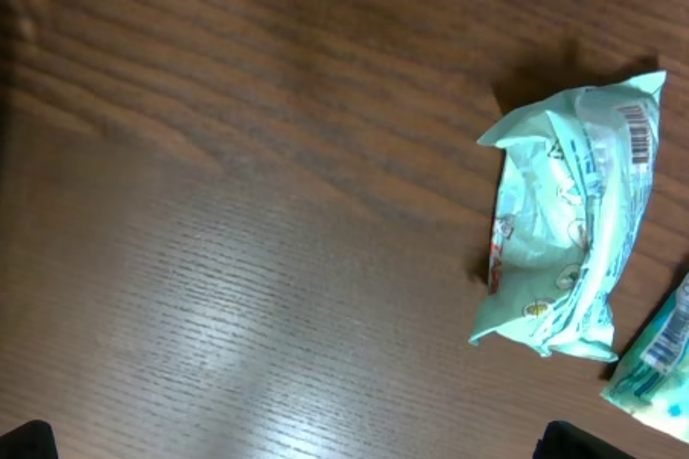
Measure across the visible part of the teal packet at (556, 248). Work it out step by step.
Actual size ≈ 11.3 cm
Opposite edges: (545, 356), (574, 89)
Size in the image = √((574 − 545)² + (356 − 89)²) = 269 px
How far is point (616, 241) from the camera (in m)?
0.19
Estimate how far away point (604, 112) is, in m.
0.19
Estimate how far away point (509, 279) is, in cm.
21.8
